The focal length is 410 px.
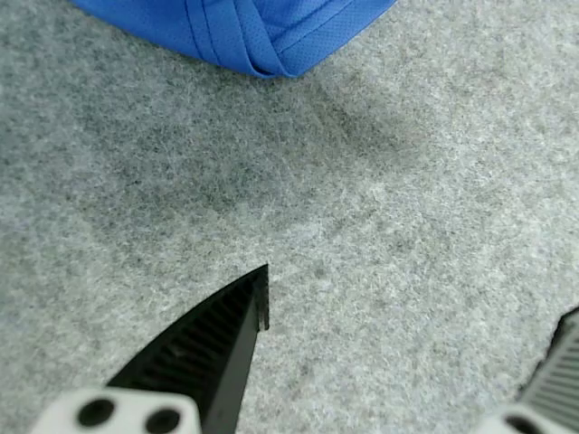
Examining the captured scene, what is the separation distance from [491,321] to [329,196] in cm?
9.1

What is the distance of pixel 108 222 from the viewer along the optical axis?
0.453 ft

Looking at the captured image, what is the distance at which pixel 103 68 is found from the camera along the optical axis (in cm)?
14.0

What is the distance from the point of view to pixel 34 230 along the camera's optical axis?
0.132 meters

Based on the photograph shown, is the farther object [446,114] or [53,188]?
[446,114]

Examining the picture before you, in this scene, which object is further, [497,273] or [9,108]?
[497,273]

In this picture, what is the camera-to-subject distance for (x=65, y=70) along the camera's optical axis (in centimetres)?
13.7

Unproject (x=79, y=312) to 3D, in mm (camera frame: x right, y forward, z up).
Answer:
(-69, 134, -31)

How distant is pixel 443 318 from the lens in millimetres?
171

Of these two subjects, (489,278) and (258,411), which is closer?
(258,411)

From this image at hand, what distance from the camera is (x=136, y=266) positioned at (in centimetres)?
14.0

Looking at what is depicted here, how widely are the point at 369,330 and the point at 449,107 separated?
0.331 ft

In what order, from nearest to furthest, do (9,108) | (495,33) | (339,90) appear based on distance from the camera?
(9,108)
(339,90)
(495,33)

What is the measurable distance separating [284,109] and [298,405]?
0.365 feet

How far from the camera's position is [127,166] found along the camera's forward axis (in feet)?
0.461

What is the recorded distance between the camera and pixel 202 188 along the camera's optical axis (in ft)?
0.482

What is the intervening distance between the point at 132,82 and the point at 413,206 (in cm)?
11.8

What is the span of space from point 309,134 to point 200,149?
42 mm

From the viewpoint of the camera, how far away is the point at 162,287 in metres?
0.142

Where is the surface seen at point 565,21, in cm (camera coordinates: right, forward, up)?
(13.6, 19.9, 9.7)

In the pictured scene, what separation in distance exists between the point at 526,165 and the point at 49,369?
0.677ft

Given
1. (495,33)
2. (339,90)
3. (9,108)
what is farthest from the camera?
(495,33)

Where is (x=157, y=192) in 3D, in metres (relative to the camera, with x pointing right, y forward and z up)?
(-0.046, 0.143, 0.009)
